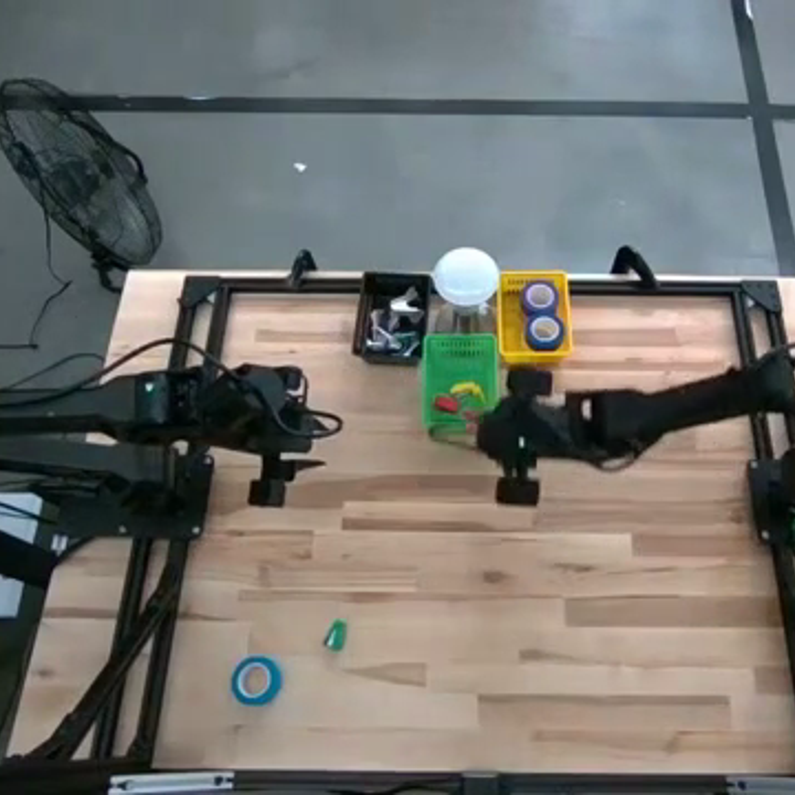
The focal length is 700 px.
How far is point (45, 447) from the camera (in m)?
0.833
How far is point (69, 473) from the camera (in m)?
0.857
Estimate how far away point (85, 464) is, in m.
0.859
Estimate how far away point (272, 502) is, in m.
0.868
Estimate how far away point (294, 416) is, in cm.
84.3
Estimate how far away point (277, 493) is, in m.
0.871
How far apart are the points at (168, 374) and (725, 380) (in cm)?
60.3
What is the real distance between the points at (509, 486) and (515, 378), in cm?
14.3
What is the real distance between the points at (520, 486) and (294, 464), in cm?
29.3
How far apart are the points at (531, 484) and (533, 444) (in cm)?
13.4
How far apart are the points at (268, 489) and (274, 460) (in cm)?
4.0
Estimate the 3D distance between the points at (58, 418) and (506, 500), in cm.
52.7
